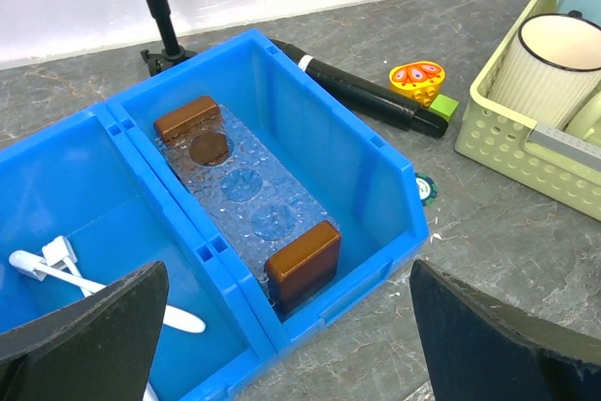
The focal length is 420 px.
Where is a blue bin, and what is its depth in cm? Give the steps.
Position in the image: (352, 169)
Edge pixels: (201, 53), (368, 291)
Apparent size = √((368 - 201)² + (291 - 53)²) = 291 px
True size ≈ 24.6 cm
Depth = focal length · true size / apparent size = 420 · 24.6 / 291 = 35.5 cm
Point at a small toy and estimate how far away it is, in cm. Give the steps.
Position in the image: (415, 78)
Edge pixels: (395, 67), (439, 89)
Apparent size = √((439 - 395)² + (89 - 67)²) = 49 px
True size ≈ 5.4 cm
Depth = focal length · true size / apparent size = 420 · 5.4 / 49 = 46.3 cm
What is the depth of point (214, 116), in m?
0.385
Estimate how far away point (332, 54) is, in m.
0.536
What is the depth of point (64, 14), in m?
0.534
